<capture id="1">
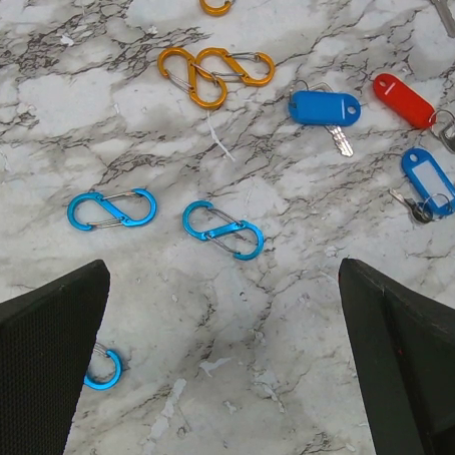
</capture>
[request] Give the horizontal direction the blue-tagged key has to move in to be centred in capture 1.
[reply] Left
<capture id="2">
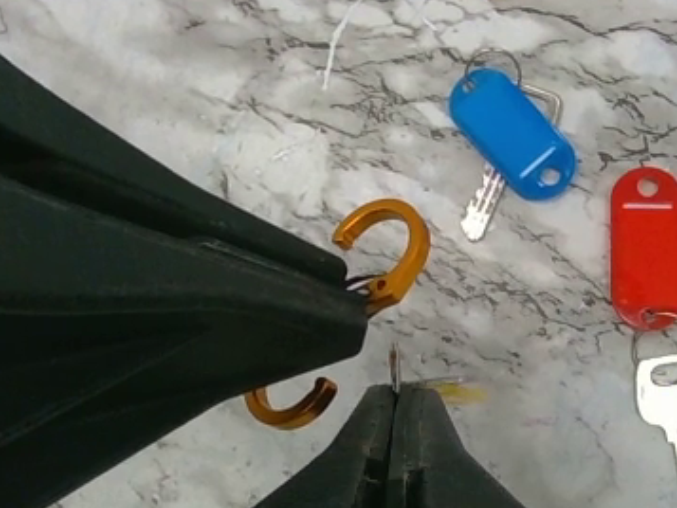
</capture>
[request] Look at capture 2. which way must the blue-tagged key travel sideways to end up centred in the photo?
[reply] Left
